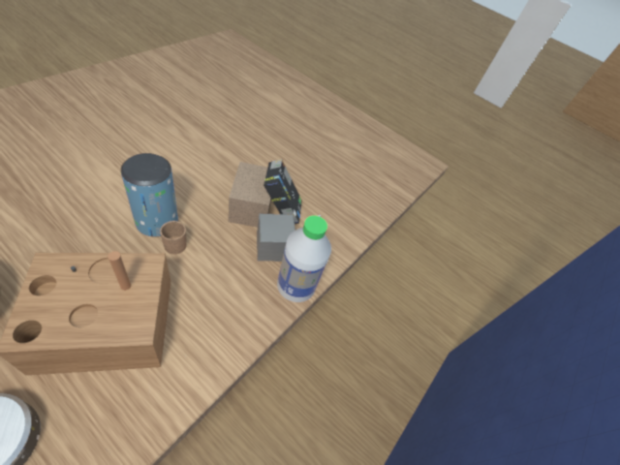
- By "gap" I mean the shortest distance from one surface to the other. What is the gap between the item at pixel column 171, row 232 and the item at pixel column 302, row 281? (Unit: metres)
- 0.153 meters
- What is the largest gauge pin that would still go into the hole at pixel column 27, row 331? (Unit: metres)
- 0.026 meters
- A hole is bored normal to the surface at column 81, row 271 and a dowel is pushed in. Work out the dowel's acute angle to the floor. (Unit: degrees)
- 89 degrees
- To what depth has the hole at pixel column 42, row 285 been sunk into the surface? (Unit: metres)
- 0.017 meters
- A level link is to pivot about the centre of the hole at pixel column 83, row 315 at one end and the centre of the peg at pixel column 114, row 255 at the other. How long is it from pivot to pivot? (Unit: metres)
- 0.053 meters
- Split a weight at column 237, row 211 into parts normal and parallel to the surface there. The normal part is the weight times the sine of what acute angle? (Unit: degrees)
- 0 degrees
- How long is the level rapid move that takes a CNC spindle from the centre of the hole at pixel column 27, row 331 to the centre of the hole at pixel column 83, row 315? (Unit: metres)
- 0.053 meters
